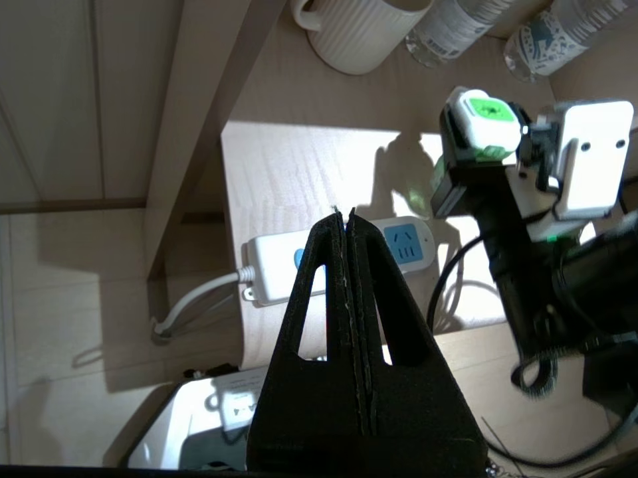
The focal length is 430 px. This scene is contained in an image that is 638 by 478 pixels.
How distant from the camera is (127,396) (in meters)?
0.972

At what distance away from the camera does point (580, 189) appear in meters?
0.284

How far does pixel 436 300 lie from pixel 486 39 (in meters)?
0.360

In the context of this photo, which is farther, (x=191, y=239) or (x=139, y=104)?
(x=191, y=239)

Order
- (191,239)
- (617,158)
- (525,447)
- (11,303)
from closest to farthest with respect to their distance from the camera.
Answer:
(617,158), (11,303), (191,239), (525,447)

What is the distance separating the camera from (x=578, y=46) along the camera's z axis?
0.510m

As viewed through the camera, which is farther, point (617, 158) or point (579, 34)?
point (579, 34)

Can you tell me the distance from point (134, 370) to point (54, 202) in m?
0.429

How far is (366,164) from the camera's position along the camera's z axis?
1.412 ft

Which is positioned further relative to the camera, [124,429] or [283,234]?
[124,429]

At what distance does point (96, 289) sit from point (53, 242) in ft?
0.473

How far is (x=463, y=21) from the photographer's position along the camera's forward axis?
43.7 centimetres

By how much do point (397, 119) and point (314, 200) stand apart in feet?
0.471

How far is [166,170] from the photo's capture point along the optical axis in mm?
626

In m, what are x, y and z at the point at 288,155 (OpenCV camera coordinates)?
(-0.029, -0.077, 0.393)

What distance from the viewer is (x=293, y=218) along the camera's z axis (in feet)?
1.250

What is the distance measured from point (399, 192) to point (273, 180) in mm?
135

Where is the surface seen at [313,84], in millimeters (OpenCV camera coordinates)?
(-6, -153, 427)

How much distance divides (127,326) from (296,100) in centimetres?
80.3

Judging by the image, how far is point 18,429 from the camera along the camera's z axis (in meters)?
0.875

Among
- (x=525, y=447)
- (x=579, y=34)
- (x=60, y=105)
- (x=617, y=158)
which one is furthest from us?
(x=525, y=447)

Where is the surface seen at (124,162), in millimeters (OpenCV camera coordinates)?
(-386, -151, 843)

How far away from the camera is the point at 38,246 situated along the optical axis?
95.8 cm
